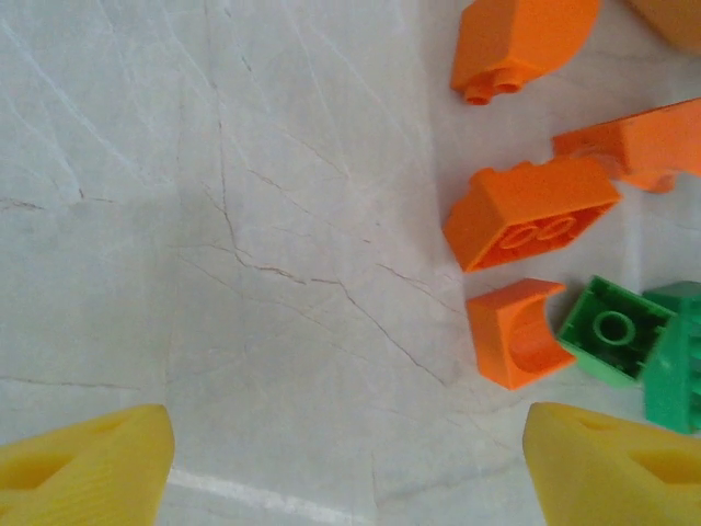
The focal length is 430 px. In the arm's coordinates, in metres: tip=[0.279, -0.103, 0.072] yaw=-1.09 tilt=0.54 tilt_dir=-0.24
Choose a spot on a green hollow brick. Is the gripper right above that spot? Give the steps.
Green hollow brick: at (615, 329)
Where the gripper would land: (285, 360)
Gap right in the picture ≈ 0.128 m
Gap up in the picture ≈ 0.005 m
Picture right, in the arm's axes = (cos(yaw), sin(yaw)) = (cos(-1.09), sin(-1.09)) = (0.462, -0.887)
Picture up, in the arm's axes = (-sin(yaw), cos(yaw)) = (0.887, 0.462)
Move = gap right × picture right + gap up × picture up = 0.128 × (0.462, -0.887) + 0.005 × (0.887, 0.462) = (0.064, -0.111) m
Goal = tip + move = (0.279, -0.103) + (0.064, -0.111) = (0.343, -0.214) m
Length of the move = √(0.064² + (-0.111)²) = 0.128 m
Lined up (within 0.02 m)? 0.128 ≥ 0.02, so no
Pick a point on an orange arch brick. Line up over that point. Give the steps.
Orange arch brick: at (517, 347)
Where the gripper would land: (285, 360)
Gap right in the picture ≈ 0.085 m
Gap up in the picture ≈ 0.000 m
Picture right, in the arm's axes = (cos(yaw), sin(yaw)) = (cos(-1.09), sin(-1.09)) = (0.462, -0.887)
Picture up, in the arm's axes = (-sin(yaw), cos(yaw)) = (0.887, 0.462)
Move = gap right × picture right + gap up × picture up = 0.085 × (0.462, -0.887) + 0.000 × (0.887, 0.462) = (0.039, -0.075) m
Goal = tip + move = (0.279, -0.103) + (0.039, -0.075) = (0.318, -0.178) m
Length of the move = √(0.039² + (-0.075)²) = 0.085 m
Lined up before the move (within 0.02 m)? 0.085 ≥ 0.02, so no
